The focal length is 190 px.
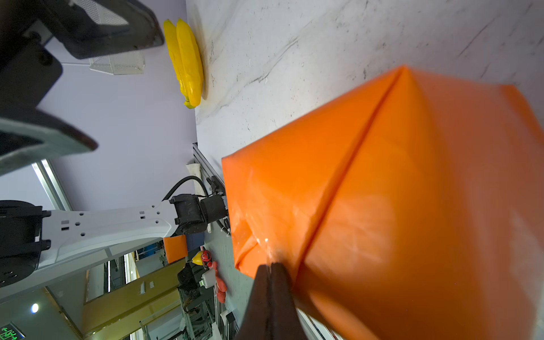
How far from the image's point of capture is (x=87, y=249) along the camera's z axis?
1.000 ft

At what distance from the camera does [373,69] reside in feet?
0.54

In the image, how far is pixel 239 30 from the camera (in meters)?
0.32

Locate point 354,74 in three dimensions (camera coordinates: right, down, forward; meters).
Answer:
(0.079, -0.078, 0.177)

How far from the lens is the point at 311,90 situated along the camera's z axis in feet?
0.72

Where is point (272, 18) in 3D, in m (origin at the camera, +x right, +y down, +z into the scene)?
(0.005, -0.179, 0.251)

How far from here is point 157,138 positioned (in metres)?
0.66

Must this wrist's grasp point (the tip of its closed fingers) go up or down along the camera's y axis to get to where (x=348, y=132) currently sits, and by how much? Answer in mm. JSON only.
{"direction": "up", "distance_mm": 59}

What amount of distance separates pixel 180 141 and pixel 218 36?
0.42 metres

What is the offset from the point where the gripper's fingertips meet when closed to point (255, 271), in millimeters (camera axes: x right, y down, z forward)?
(-7, 12, 25)

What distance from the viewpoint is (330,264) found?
0.07m

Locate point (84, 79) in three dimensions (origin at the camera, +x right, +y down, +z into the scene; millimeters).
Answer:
(-474, -205, 492)

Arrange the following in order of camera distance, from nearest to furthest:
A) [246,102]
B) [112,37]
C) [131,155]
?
[112,37]
[246,102]
[131,155]

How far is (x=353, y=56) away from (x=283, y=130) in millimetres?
141

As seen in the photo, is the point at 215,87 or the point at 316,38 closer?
the point at 316,38

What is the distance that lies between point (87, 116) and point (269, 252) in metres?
0.68

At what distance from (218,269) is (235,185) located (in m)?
0.77

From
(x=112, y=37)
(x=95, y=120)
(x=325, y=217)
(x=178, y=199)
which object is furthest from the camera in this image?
(x=95, y=120)

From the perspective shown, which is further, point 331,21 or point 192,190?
point 192,190

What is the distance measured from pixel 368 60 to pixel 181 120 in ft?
2.12

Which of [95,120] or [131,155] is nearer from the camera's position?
[95,120]

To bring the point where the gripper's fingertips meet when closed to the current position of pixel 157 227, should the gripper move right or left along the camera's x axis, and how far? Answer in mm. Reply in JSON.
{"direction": "left", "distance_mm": 218}

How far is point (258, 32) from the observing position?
0.919ft

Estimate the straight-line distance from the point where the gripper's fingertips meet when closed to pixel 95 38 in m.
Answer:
0.16

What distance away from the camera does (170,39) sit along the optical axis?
1.467ft

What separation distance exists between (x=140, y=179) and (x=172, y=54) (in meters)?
0.44

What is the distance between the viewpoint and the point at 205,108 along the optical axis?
0.53 metres
